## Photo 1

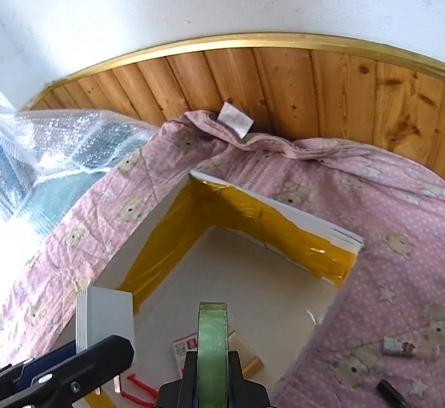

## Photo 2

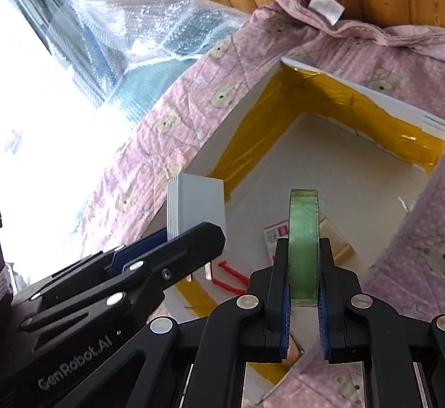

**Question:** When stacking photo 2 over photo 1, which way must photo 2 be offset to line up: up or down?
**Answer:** down

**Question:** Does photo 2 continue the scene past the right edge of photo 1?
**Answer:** no

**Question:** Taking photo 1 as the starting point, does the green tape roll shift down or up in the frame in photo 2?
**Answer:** up

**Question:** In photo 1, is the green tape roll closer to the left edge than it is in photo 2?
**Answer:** yes

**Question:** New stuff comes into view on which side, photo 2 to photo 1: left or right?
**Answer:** right

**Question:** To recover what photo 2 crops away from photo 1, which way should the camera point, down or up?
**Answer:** up

